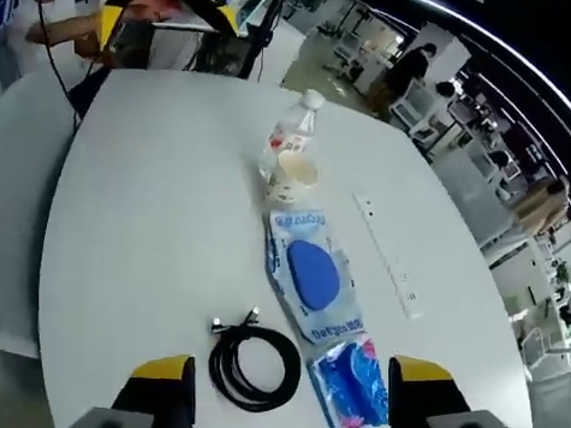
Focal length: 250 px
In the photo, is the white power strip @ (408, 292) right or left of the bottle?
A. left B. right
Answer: B.
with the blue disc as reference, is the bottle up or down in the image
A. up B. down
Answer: A.
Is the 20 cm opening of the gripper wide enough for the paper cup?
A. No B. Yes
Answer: B.
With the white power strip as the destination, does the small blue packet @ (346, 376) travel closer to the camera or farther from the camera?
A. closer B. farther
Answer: B.
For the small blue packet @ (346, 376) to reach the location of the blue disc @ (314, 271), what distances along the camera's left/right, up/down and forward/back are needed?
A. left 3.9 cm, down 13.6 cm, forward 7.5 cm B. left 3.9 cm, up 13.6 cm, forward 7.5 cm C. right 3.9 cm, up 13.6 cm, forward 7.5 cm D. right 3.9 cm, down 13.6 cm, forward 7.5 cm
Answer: B.
